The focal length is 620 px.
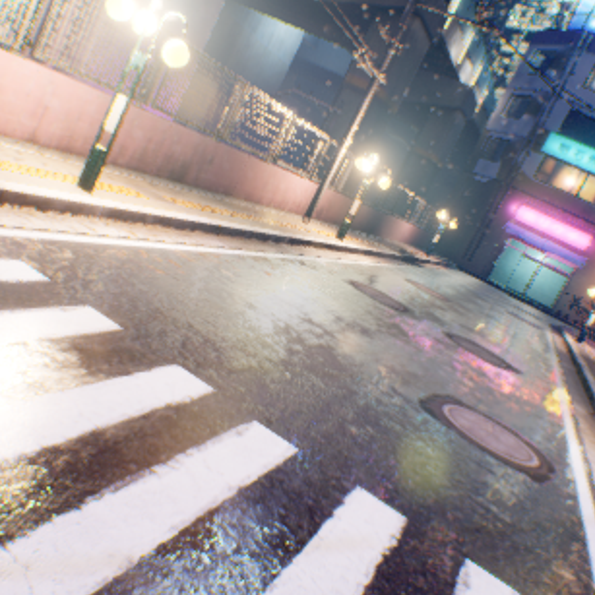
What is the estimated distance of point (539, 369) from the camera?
12631 millimetres

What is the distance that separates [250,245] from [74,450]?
7588 mm

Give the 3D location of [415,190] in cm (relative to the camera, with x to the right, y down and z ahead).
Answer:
(691, -630, 3590)

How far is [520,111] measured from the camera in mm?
39500

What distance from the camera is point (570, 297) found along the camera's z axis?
37446 mm

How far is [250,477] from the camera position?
3.34 m

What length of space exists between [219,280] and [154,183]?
394 centimetres

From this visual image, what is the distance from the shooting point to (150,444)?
10.4 feet

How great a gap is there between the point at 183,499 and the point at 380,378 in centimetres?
373

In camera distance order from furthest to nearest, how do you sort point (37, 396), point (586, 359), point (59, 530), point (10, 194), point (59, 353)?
point (586, 359) > point (10, 194) > point (59, 353) > point (37, 396) > point (59, 530)

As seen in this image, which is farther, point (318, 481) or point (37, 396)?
point (318, 481)

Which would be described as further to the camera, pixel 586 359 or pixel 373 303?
pixel 586 359

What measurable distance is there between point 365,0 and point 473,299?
11.4 metres

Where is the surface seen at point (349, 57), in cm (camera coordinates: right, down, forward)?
(312, -1439, 3633)

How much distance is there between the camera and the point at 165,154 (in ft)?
35.1

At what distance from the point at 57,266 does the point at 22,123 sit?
12.5 feet

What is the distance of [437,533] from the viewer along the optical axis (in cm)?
374

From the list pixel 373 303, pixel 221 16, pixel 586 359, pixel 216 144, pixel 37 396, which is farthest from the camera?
pixel 221 16

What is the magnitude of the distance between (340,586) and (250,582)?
18.7 inches

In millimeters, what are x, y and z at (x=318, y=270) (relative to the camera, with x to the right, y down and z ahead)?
(389, -517, 11250)

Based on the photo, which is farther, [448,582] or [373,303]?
[373,303]

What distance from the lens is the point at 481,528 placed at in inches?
162

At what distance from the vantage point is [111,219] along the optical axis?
23.4 feet
